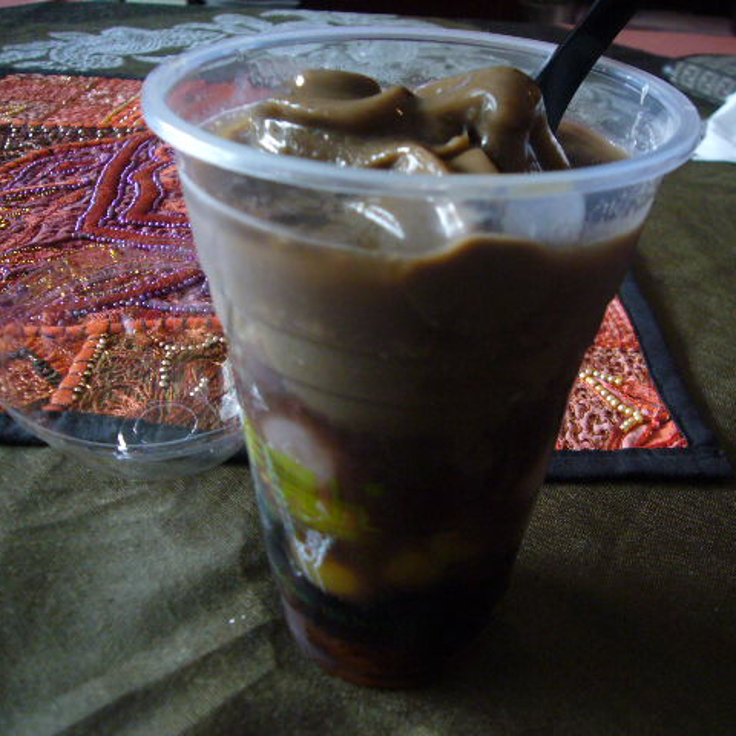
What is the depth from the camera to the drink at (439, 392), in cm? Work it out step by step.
Edges: (401, 197), (401, 685)
Actual span across the view ≈ 11.1 cm
Span in pixels = 685 − 197 = 488 px
Focal length ≈ 790 px
Depth = focal length × actual span ÷ span in pixels = 790 × 11.1 ÷ 488 = 18.0 cm
